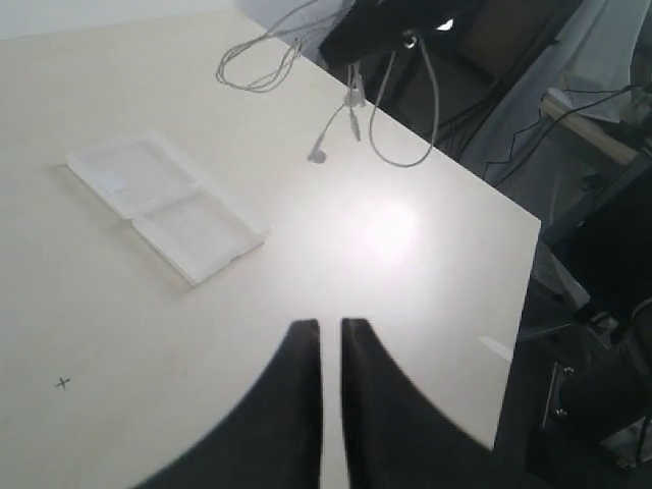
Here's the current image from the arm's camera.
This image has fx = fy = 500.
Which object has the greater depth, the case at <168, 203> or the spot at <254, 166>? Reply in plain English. The spot at <254, 166> is the more distant one.
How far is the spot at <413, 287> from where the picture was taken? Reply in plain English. The depth is 0.585 meters.
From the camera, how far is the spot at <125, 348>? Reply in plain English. The spot at <125, 348> sits about 0.382 meters away.
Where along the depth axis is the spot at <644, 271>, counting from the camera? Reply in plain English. About 1.431 meters from the camera.
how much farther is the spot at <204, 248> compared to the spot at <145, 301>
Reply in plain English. Something like 0.066 meters.
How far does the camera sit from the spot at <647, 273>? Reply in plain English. Maybe 1.428 meters.
